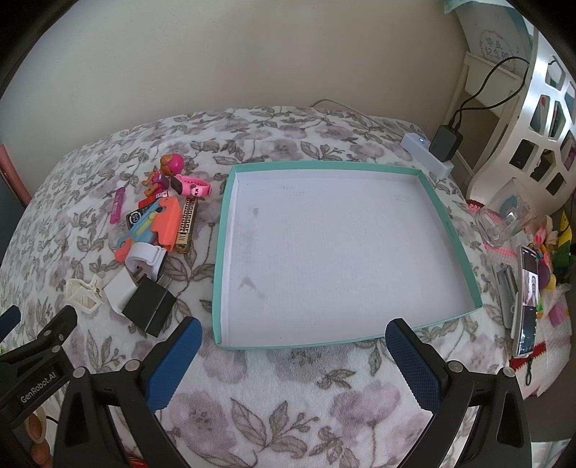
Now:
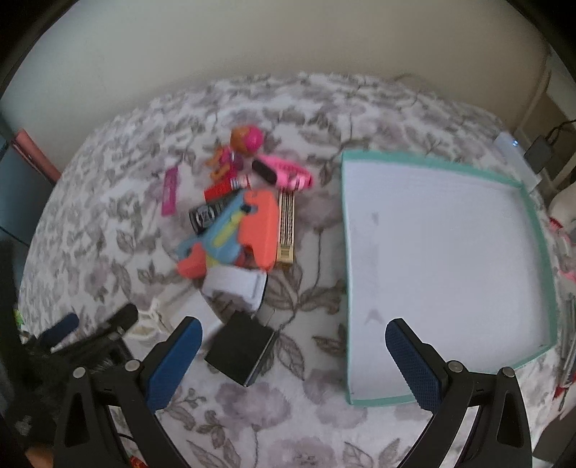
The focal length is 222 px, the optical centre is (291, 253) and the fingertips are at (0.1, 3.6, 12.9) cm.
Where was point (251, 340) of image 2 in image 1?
[152, 297]
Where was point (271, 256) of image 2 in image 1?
[169, 239]
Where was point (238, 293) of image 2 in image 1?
[142, 258]
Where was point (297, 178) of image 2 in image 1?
[197, 188]
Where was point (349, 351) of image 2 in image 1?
[221, 308]
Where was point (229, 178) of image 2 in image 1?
[156, 193]
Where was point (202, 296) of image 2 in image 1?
[126, 270]
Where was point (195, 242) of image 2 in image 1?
[127, 237]
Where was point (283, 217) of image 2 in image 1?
[185, 215]
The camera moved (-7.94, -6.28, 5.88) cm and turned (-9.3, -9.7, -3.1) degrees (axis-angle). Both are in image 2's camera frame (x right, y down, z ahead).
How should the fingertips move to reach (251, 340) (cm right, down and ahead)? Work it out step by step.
Same point in image 1: (152, 297)
Lens distortion: large, but it has little effect on this depth
Without the rotation = (152, 297) rotated by (9.3, 9.7, 3.1) degrees = (200, 252)
Parallax in y = 252 - 340 = -88 px
Pixels from centre = 252 - 253 = -1 px
Depth = (focal length · move down - pixels from centre · move ahead) / parallax = (222 · (-6.28) - (-1) · 5.88) / (-88) = (-1394.16 - (-5.88)) / (-88) = -1388.28 / (-88) = 15.8 cm
Right of the camera ≈ -3.0 cm
Down from the camera ≈ 6.5 cm
Offset = (right, down, depth) - fingertips = (-3.0, 6.5, 15.8) - (0.1, 3.6, 12.9) = (-3.1, 2.9, 2.9) cm
Between the fingers? no
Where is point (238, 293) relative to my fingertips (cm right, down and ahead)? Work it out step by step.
Same point in image 1: (142, 258)
Lens distortion: large, but it has little effect on this depth
Without the rotation = (142, 258) rotated by (9.3, 9.7, 3.1) degrees = (191, 216)
Parallax in y = 216 - 293 = -77 px
Pixels from centre = 216 - 253 = -37 px
Depth = (focal length · move down - pixels from centre · move ahead) / parallax = (222 · (-6.28) - (-37) · 5.88) / (-77) = (-1394.16 - (-217.56)) / (-77) = -1176.6 / (-77) = 15.3 cm
Right of the camera ≈ -3.8 cm
Down from the camera ≈ 2.8 cm
Offset = (right, down, depth) - fingertips = (-3.8, 2.8, 15.3) - (0.1, 3.6, 12.9) = (-3.9, -0.8, 2.4) cm
Between the fingers? no
